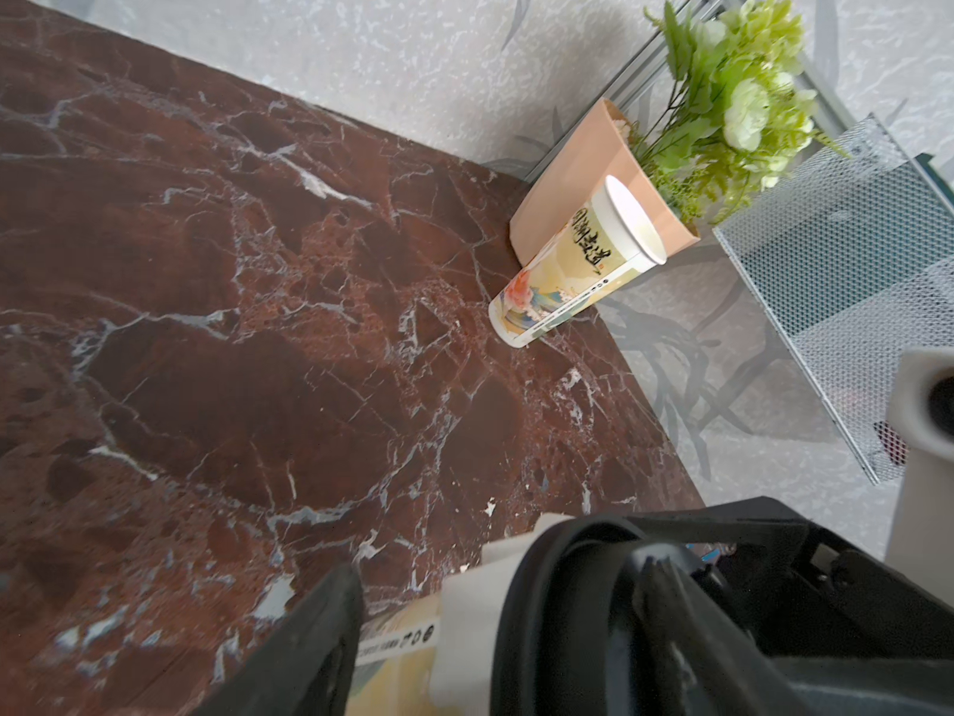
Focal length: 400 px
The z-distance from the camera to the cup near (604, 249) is 0.35 m.
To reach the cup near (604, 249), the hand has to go right.
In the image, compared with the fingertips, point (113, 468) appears higher.
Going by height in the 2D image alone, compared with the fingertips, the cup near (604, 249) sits higher.
